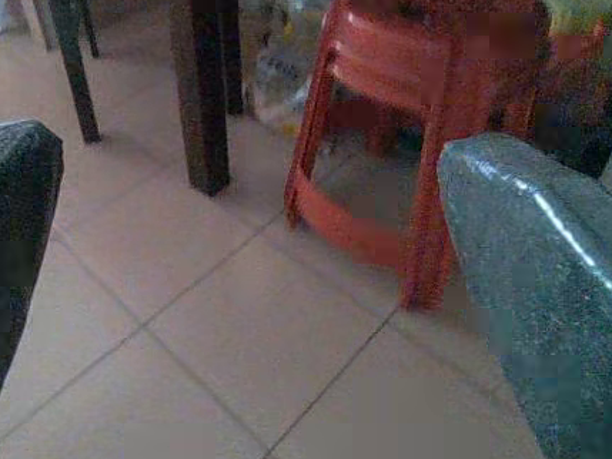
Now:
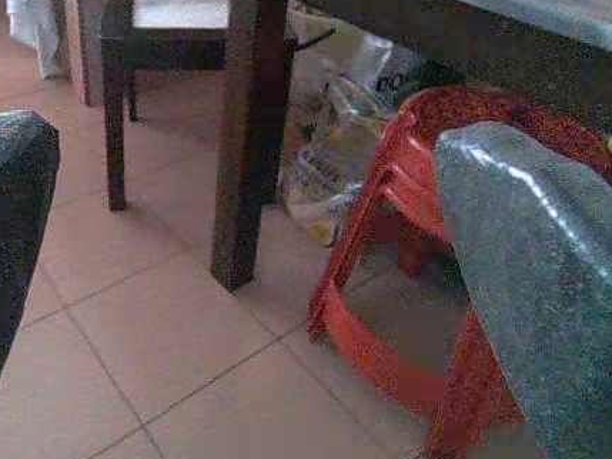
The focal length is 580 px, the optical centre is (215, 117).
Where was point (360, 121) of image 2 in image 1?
[309, 16]
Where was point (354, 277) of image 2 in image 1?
[325, 163]
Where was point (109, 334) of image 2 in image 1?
[100, 253]
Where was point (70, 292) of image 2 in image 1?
[58, 223]
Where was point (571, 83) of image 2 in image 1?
out of view
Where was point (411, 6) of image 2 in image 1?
out of view
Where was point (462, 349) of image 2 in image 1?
[421, 204]
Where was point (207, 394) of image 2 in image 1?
[199, 289]
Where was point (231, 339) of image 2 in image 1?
[216, 239]
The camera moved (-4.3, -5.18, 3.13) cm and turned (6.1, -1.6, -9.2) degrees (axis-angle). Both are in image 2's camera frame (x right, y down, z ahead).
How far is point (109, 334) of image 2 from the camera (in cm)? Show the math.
Same point in image 1: (100, 253)
Lens distortion: small
With the camera's turn undone = (100, 253) rotated by (-6.1, 1.6, 9.2) degrees = (88, 299)
Shift in y = 299 − 334 = -35 px
Pixels from centre = 299 − 117 = 182 px
Depth = (focal length × move down − pixels from centre × move ahead) ÷ shift = (580 × (-5.18) − 182 × 3.13) ÷ (-35) = (-3004.4 − 569.66) ÷ (-35) = -3574.06 ÷ (-35) = 102.1 cm
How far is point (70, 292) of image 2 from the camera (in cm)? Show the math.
Same point in image 1: (58, 223)
Lens distortion: small
With the camera's turn undone = (58, 223) rotated by (-6.1, 1.6, 9.2) degrees = (52, 261)
Shift in y = 261 − 292 = -31 px
Pixels from centre = 261 − 117 = 144 px
Depth = (focal length × move down − pixels from centre × move ahead) ÷ shift = (580 × (-5.18) − 144 × 3.13) ÷ (-31) = (-3004.4 − 450.72) ÷ (-31) = -3455.12 ÷ (-31) = 111.5 cm
